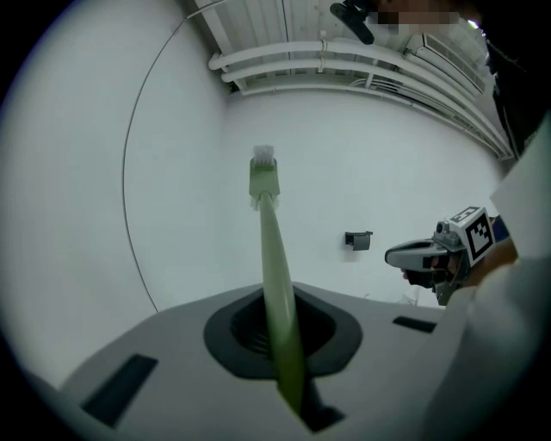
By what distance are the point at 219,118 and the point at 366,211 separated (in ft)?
5.193

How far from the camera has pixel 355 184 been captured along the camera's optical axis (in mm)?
965

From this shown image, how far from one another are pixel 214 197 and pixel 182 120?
619 millimetres

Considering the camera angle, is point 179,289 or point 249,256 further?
point 249,256

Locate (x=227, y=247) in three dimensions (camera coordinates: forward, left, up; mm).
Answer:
(1068, 419, -234)

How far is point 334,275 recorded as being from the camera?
37.59 inches

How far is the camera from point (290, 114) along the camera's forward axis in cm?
105.6

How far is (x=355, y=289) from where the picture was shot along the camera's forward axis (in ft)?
3.031

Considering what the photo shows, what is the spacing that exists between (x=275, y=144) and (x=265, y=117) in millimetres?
356

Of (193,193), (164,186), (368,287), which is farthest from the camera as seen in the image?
(368,287)

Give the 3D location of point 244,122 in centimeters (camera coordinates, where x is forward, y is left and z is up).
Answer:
(110.3, 32.3, 97.9)

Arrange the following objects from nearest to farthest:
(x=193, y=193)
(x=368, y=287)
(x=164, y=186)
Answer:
(x=164, y=186) → (x=193, y=193) → (x=368, y=287)

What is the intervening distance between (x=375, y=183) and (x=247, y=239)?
3.932ft

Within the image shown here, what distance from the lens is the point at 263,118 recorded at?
1.089 meters

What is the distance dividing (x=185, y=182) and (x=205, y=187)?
205 millimetres

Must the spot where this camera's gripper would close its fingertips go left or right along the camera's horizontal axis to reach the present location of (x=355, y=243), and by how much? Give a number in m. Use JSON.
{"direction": "right", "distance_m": 0.557}

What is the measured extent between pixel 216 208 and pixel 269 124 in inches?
36.50

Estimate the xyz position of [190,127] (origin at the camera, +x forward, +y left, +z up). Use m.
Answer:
(0.674, 0.578, 0.625)

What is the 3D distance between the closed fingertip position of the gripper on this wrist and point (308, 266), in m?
0.960

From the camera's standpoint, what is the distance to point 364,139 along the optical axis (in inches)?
37.97

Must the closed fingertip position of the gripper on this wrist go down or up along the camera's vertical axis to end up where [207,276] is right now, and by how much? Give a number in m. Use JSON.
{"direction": "down", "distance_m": 0.357}

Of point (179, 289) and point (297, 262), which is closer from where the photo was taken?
point (179, 289)

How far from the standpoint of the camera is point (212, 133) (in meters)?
0.929

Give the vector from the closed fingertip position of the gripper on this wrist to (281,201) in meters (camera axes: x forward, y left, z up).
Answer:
(0.918, -0.036, 0.201)

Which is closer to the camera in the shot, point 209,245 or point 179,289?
point 179,289

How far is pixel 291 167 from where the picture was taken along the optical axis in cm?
103.1

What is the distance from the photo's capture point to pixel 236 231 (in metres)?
1.066
